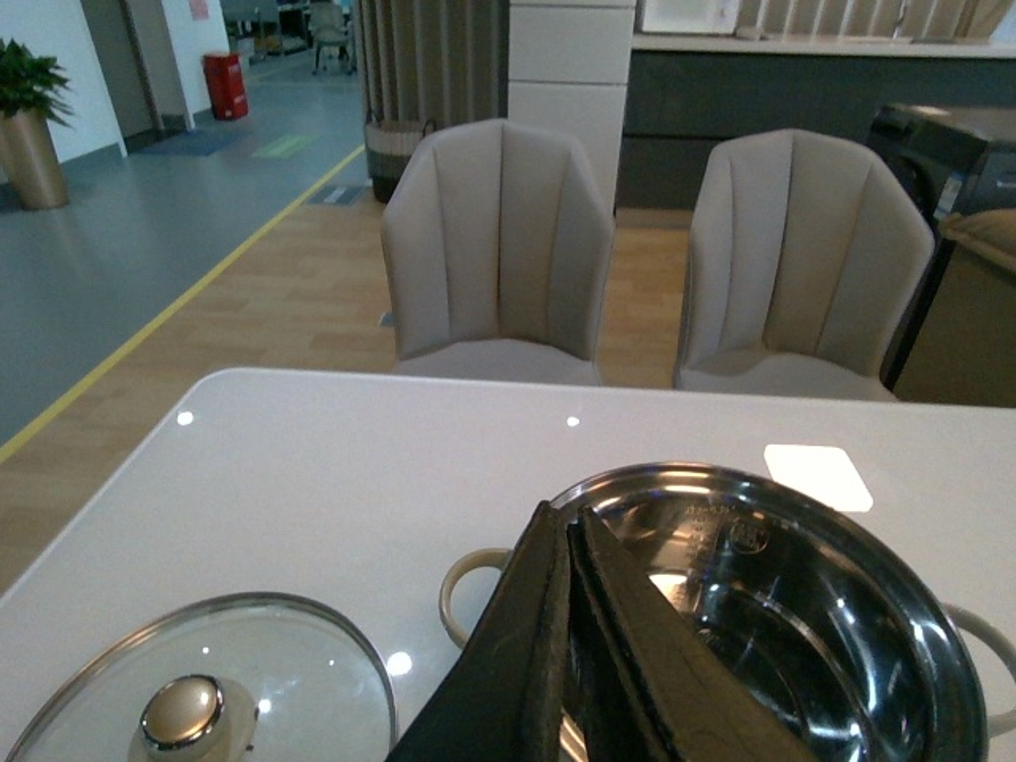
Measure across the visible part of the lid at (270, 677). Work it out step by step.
Real size ≈ 22.3 cm
Edges: (73, 677), (388, 677)
Apparent size = 388 − 73 = 315 px
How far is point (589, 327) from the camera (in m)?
1.387
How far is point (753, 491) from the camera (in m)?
0.421
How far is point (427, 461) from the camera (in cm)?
66.9
